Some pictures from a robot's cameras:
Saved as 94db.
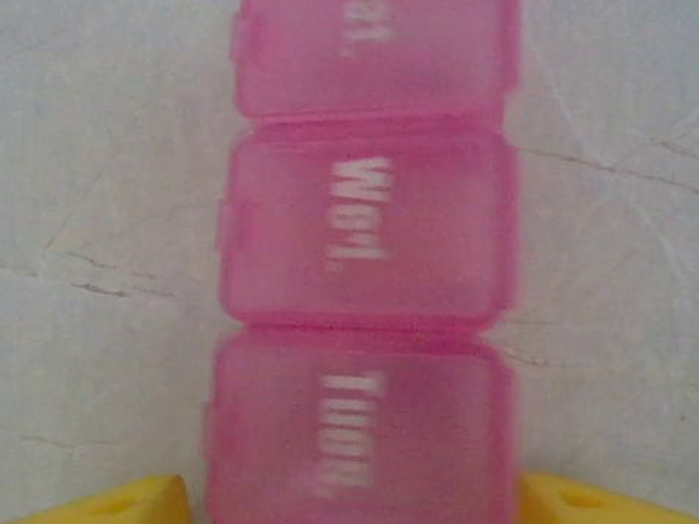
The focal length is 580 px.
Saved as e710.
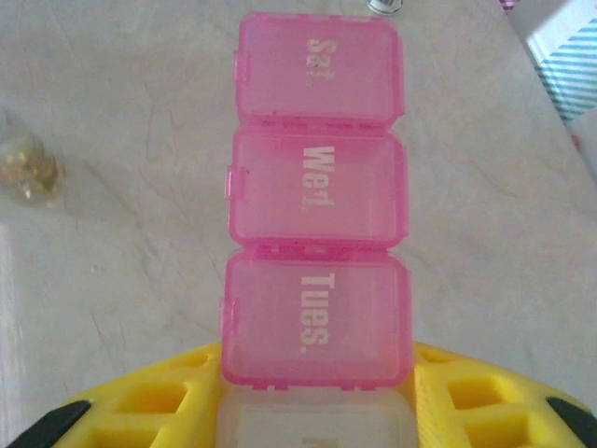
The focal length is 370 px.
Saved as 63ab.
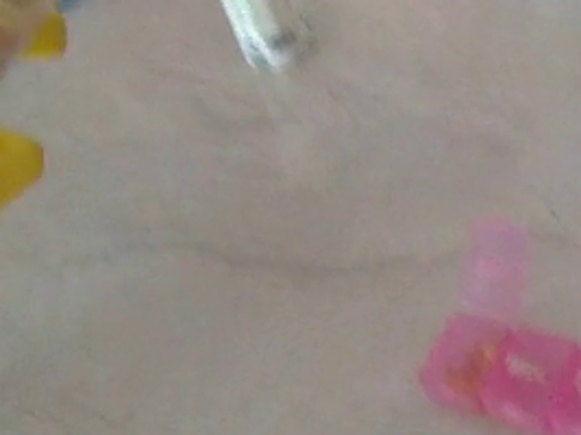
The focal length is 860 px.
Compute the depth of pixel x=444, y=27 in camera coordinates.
56.6 centimeters
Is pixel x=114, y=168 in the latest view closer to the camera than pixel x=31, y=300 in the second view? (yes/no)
No
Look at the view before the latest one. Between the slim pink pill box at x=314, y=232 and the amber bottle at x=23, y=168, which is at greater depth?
The amber bottle
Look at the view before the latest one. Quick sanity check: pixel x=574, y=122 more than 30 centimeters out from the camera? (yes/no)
Yes
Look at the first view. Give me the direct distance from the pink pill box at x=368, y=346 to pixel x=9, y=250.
6.9 centimeters
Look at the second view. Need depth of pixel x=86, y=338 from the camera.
27.5 centimeters
